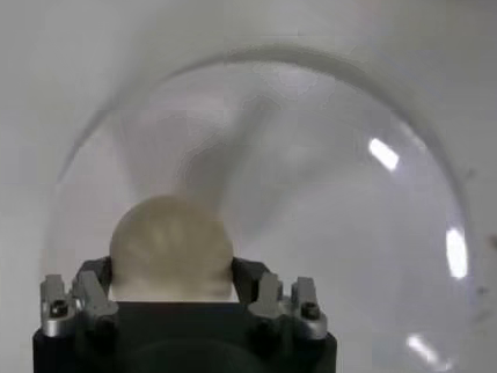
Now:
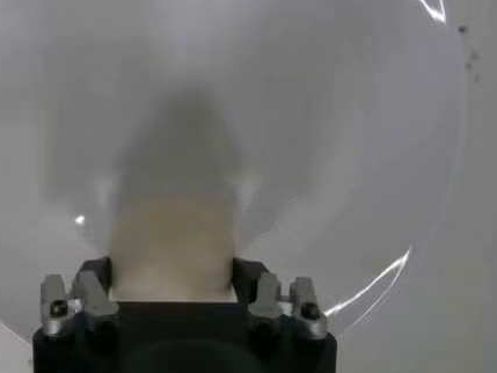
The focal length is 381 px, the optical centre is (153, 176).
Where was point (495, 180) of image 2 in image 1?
out of view
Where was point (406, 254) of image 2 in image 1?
out of view
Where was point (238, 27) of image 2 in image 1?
[307, 223]
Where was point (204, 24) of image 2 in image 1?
[283, 213]
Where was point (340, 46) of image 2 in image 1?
[378, 267]
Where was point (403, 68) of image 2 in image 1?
[420, 304]
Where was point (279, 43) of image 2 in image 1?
[333, 246]
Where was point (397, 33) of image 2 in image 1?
[426, 277]
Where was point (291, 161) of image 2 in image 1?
hidden
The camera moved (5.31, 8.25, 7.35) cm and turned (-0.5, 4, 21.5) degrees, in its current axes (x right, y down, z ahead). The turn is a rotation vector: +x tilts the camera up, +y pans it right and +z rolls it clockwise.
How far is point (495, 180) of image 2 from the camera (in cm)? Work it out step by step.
In image 1: out of view, so can't triangulate
Depth ≈ 24.9 cm
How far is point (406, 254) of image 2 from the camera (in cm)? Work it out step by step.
In image 1: out of view, so can't triangulate
Depth ≈ 24.5 cm
